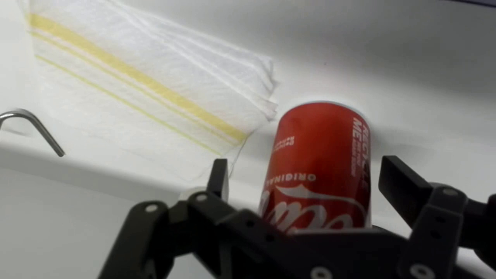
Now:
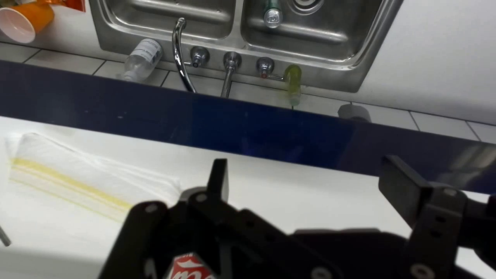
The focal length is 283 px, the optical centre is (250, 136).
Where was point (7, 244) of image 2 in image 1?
[60, 154]
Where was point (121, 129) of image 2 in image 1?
out of view
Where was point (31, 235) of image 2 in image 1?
[81, 145]
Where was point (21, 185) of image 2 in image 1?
[53, 67]
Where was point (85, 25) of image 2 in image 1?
out of view
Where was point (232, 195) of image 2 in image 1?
[362, 93]
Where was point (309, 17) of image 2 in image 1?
out of view
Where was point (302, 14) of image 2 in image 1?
out of view
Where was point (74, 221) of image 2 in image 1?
[125, 128]
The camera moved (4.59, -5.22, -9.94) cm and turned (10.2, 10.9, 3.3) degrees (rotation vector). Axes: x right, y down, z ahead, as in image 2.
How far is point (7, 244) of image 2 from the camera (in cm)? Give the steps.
Same point in image 1: (60, 154)
Lens distortion: small
With the camera's turn undone = (60, 154) rotated by (-10.2, -10.9, -3.3) degrees = (-37, 229)
Parallax in x = -37 − 7 = -44 px
Pixels from centre = -37 − 250 = -287 px
Depth = (focal length × move right − pixels from centre × move ahead) ÷ parallax = (283 × 4.59 − (-287) × (-9.94)) ÷ (-44) = (1298.97 − 2852.78) ÷ (-44) = -1553.81 ÷ (-44) = 35.3 cm
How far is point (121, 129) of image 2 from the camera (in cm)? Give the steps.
Same point in image 1: out of view, so can't triangulate
Depth ≈ 22.5 cm
